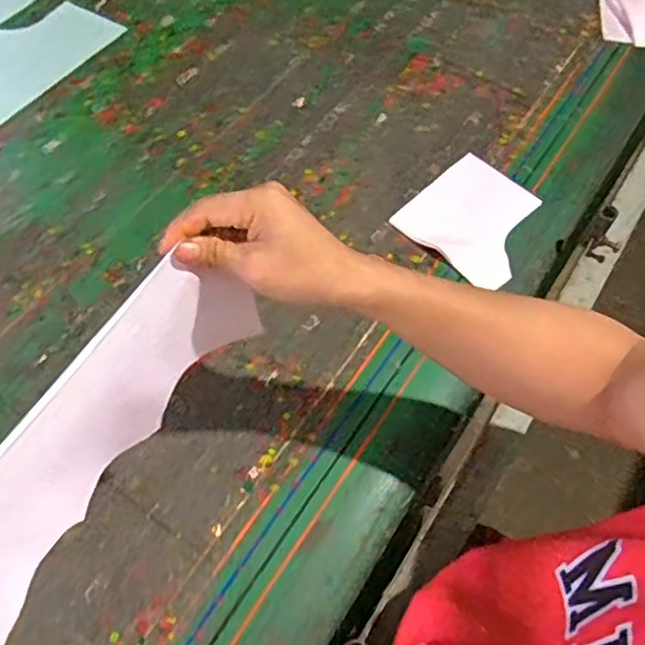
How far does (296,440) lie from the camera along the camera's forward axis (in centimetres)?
62.4

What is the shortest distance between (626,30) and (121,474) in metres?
0.922

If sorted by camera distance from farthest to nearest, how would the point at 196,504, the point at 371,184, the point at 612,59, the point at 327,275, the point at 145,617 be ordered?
the point at 612,59, the point at 371,184, the point at 196,504, the point at 145,617, the point at 327,275

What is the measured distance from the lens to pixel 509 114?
83.2 centimetres

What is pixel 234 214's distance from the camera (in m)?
0.418

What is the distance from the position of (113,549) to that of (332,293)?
0.313 m

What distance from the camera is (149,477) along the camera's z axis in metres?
0.596

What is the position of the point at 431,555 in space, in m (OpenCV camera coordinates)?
(0.099, 0.209, 0.570)

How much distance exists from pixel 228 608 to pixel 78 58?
0.725m

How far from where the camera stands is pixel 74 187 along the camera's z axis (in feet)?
2.554

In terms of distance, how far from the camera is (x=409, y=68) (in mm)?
876

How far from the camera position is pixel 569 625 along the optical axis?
1.137 ft

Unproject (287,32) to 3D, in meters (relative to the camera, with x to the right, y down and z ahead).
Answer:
(-0.050, -0.418, 0.924)

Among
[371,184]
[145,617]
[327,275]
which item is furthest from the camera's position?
[371,184]

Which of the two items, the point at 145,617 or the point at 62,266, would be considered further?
the point at 62,266

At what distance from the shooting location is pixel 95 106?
0.835 m

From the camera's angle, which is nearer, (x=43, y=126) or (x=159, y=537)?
(x=159, y=537)

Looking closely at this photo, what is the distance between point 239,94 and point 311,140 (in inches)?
4.86

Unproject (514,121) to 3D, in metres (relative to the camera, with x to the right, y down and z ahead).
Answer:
(0.252, -0.264, 0.828)

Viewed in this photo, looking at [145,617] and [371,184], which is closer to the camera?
[145,617]

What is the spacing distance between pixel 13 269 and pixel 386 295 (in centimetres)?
47.5

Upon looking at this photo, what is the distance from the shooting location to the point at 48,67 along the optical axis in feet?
2.845

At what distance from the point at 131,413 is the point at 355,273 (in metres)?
0.189
